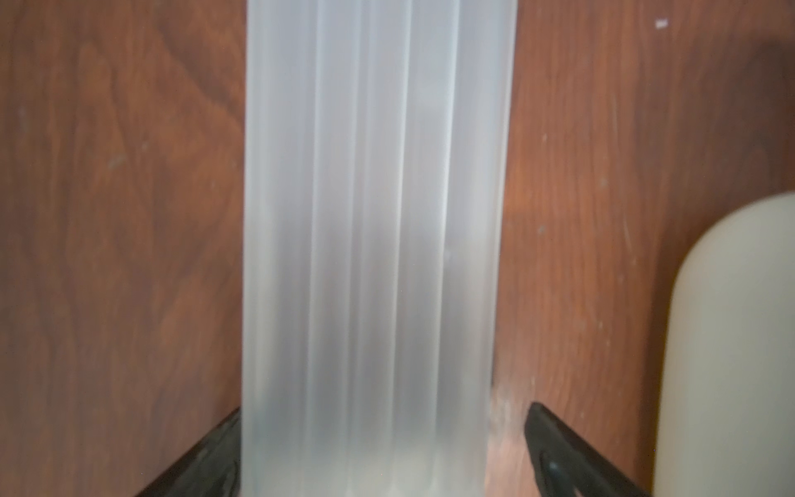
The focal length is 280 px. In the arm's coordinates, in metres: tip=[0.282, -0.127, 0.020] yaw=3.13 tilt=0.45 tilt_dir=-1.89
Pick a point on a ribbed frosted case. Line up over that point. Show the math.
Ribbed frosted case: pixel (377, 223)
Where the gripper would land: (387, 398)
Error right in the picture ~ -0.005 m
Error up in the picture ~ 0.061 m
Picture right, in the arm's axes = (cos(yaw), sin(yaw)) = (cos(3.13), sin(3.13)) = (-1.000, 0.012)
Picture up, in the arm's axes = (-sin(yaw), cos(yaw)) = (-0.012, -1.000)
Move = error right * picture right + error up * picture up = -0.005 * (-1.000, 0.012) + 0.061 * (-0.012, -1.000) = (0.004, -0.061) m
Target = tip + move = (0.282, -0.127) + (0.004, -0.061) = (0.286, -0.188) m
Distance to move = sqrt(0.004**2 + (-0.061)**2) = 0.061 m
Lined up before the move (within 0.02 m)? 0.061 >= 0.02, so no
